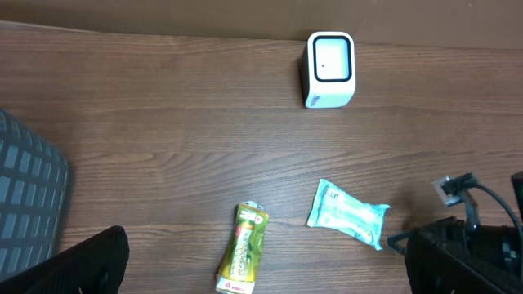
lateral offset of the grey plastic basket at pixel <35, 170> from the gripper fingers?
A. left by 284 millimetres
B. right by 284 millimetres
A
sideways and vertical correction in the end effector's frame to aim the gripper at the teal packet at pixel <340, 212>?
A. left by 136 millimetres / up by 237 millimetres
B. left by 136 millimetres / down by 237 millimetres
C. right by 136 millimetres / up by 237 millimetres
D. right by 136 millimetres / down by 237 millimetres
D
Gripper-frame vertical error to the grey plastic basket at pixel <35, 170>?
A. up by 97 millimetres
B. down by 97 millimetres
B
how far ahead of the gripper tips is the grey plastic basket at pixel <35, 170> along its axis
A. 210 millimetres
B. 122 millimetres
A
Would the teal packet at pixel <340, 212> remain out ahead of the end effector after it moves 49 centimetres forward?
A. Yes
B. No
B
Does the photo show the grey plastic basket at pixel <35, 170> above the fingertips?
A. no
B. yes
B
